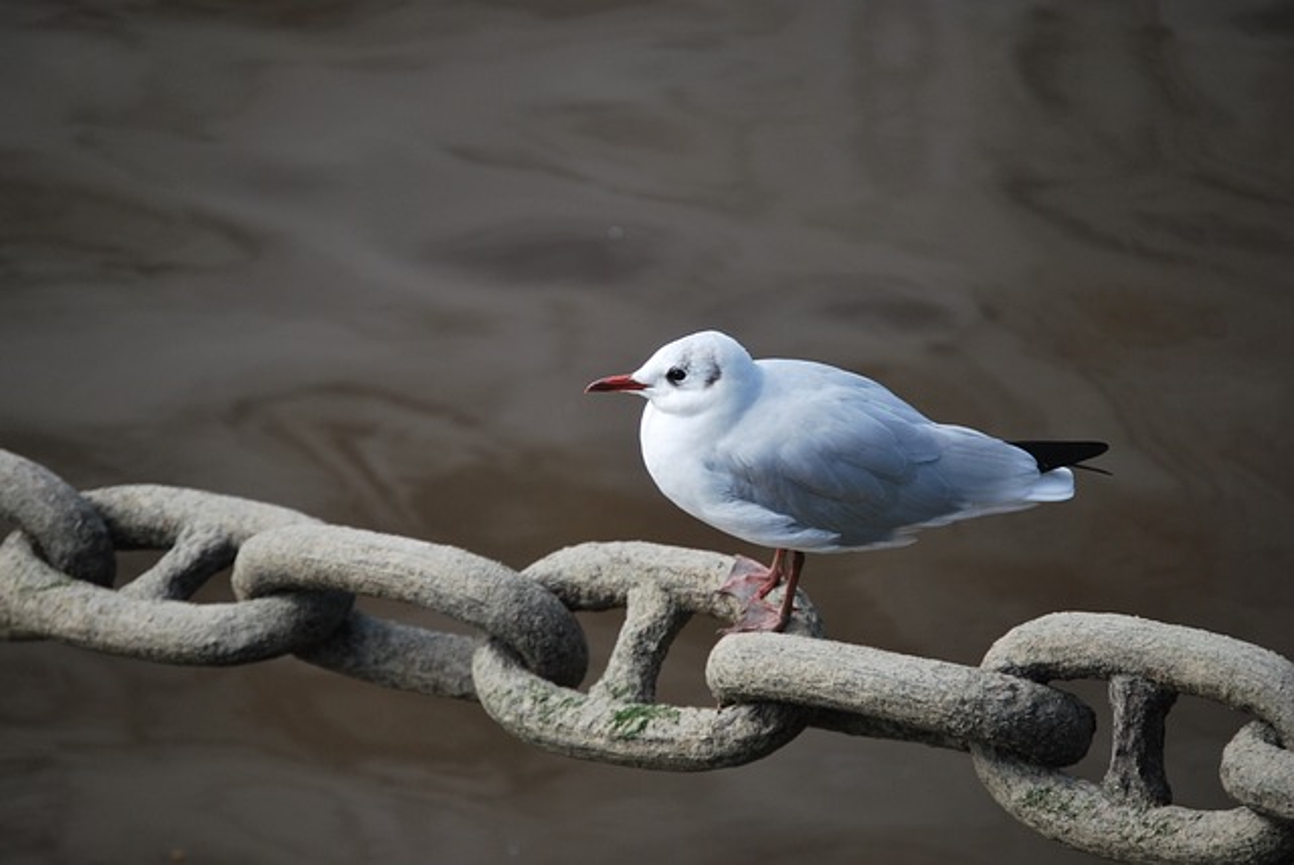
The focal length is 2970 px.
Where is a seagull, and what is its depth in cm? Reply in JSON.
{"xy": [819, 459], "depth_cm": 178.9}
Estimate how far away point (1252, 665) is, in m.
1.77
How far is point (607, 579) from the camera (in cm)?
195.8
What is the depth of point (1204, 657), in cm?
177.5
